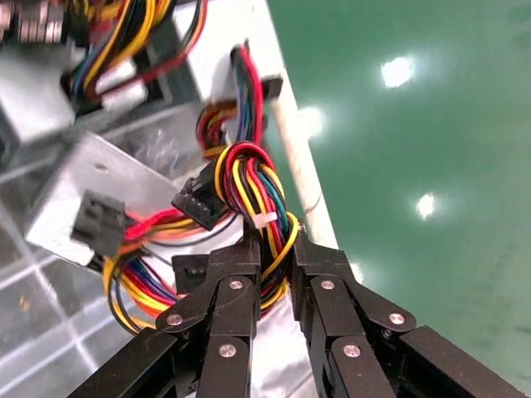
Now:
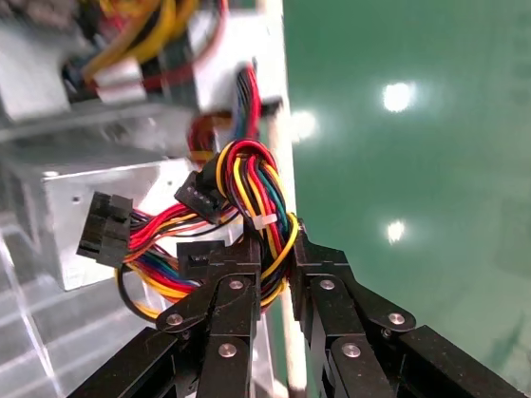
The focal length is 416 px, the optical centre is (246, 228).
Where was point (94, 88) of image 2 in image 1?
[97, 100]
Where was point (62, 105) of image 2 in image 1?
[69, 121]
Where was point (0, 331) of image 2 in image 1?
[60, 365]
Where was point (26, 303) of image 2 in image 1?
[77, 332]
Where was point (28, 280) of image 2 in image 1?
[74, 312]
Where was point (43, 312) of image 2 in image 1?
[93, 341]
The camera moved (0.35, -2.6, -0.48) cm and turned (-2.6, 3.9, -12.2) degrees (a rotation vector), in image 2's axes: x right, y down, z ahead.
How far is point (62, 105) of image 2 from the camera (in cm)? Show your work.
Match in image 1: (69, 121)
Lens distortion: small
Without the rotation = (69, 121) rotated by (2.6, -3.9, 12.2) degrees = (62, 57)
Shift in y = 57 - 105 = -48 px
Pixels from centre = 57 - 228 = -171 px
Depth = (focal length * move down - pixels from centre * move ahead) / shift = (416 * (-2.6) - (-171) * (-0.48)) / (-48) = (-1081.6 - 82.08) / (-48) = -1163.68 / (-48) = 24.2 cm
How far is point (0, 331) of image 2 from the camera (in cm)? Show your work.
Match in image 1: (60, 365)
Lens distortion: small
Without the rotation = (60, 365) rotated by (2.6, -3.9, 12.2) degrees = (4, 303)
Shift in y = 303 - 331 = -28 px
Pixels from centre = 303 - 228 = 75 px
Depth = (focal length * move down - pixels from centre * move ahead) / shift = (416 * (-2.6) - 75 * (-0.48)) / (-28) = (-1081.6 - (-36)) / (-28) = -1045.6 / (-28) = 37.3 cm
